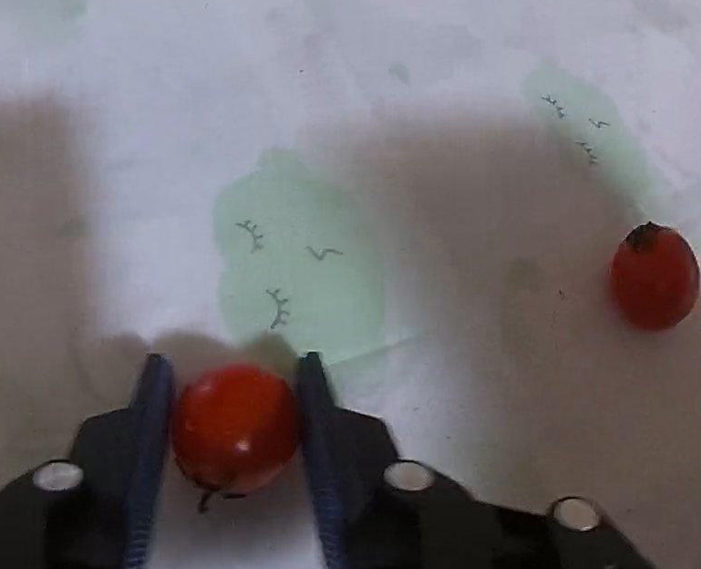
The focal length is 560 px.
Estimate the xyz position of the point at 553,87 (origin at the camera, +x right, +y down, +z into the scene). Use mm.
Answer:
(80, -71, 195)

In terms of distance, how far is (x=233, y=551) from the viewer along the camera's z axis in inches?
4.31

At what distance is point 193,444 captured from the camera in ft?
0.330

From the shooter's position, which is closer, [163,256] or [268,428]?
[268,428]

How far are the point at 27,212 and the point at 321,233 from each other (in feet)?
0.269

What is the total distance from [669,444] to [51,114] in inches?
8.31

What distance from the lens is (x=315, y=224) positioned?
5.89 inches

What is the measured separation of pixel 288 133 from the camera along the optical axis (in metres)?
0.163

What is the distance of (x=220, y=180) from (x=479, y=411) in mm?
93

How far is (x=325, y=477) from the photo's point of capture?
0.089 m

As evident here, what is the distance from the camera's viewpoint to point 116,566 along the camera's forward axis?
0.065 metres

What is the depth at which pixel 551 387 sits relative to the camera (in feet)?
0.459

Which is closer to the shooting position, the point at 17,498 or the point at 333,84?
the point at 17,498

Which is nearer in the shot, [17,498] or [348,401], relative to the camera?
[17,498]

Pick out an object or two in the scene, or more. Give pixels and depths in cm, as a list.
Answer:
- red tomato (235,429): 10.1 cm

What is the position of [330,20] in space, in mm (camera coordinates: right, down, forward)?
(-5, -96, 191)

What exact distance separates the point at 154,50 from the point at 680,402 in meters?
0.203

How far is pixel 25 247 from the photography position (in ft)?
0.429
